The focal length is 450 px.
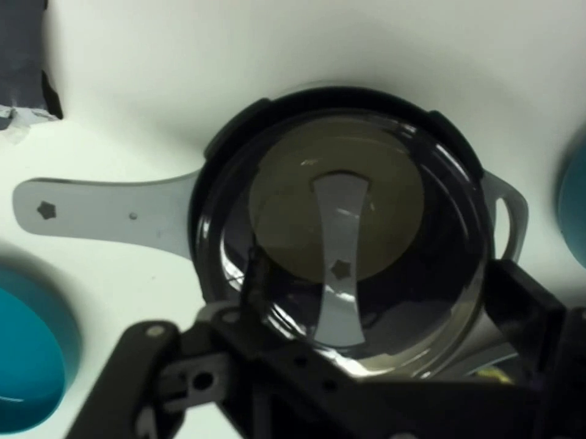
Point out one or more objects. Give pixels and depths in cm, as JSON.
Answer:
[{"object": "lid", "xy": [384, 250], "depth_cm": 16.8}, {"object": "grey grip", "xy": [341, 263], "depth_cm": 16.4}]

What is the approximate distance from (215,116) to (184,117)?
1.7 cm

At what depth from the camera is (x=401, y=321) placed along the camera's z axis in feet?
0.56

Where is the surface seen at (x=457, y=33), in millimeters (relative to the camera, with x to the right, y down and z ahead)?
(79, -90, 217)

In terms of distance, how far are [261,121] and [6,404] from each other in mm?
278

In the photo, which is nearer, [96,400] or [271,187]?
[96,400]

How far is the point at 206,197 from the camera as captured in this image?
160 millimetres

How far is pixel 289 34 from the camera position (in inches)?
8.66

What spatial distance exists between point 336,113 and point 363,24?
90 millimetres

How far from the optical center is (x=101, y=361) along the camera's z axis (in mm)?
298

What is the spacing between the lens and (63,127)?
0.792 feet

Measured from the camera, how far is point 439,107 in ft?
0.75

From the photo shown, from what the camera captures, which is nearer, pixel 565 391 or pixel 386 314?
pixel 565 391

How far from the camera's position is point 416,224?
16.4cm

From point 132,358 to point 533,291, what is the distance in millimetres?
113

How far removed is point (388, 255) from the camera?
0.554ft

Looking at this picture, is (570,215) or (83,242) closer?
(570,215)

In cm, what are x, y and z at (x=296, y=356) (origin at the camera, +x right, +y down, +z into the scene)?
(0.1, 2.9, 9.4)
